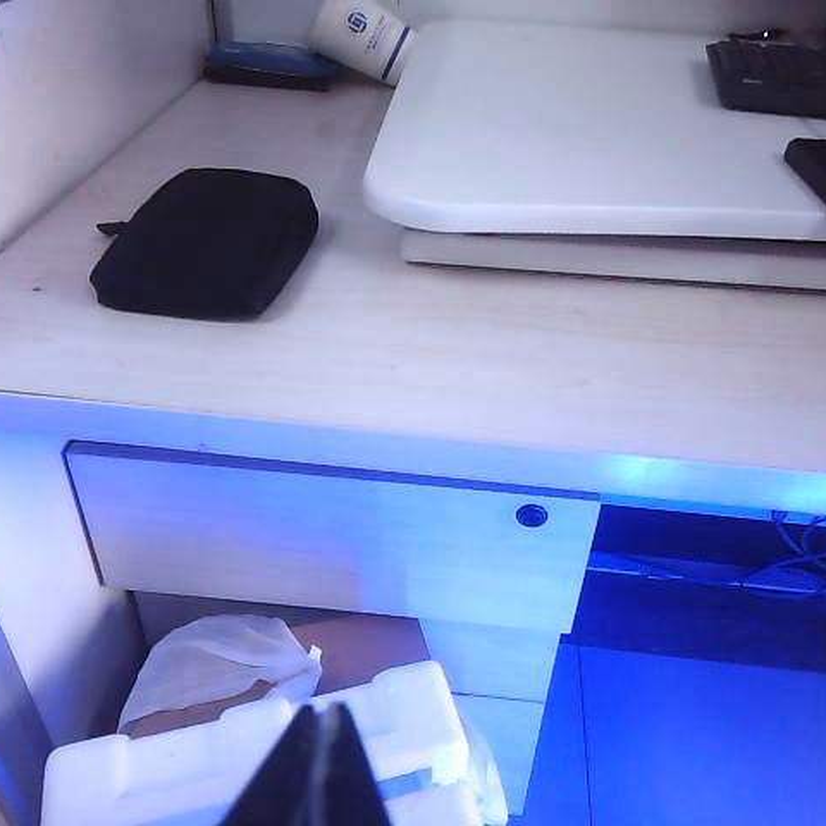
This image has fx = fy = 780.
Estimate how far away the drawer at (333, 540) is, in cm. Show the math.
True size ≈ 38.7 cm
Endpoints: (82, 514), (585, 568)
Size in the image = √((585 − 82)² + (568 − 514)²) = 506 px
Depth = focal length × true size ÷ size in the image = 780 × 38.7 ÷ 506 = 59.7 cm
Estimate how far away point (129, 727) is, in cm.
57.8
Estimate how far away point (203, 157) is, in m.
0.624
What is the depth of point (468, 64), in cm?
65.3
